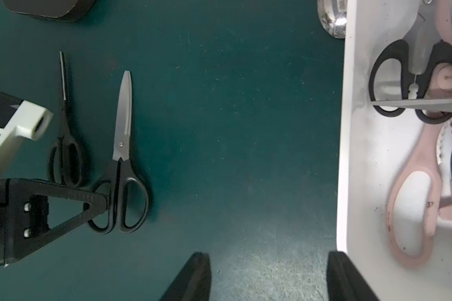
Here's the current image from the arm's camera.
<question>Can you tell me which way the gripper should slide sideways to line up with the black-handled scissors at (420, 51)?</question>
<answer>Right</answer>
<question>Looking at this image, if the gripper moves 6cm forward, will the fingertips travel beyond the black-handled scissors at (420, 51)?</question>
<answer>No</answer>
